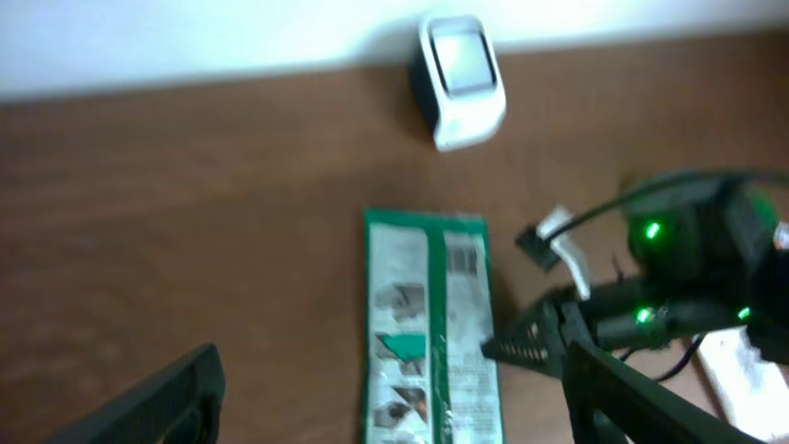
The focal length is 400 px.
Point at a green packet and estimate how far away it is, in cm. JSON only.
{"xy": [432, 401], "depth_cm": 37.9}
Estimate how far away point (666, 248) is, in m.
0.28
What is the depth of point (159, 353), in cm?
35.2
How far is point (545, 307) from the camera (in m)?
0.33
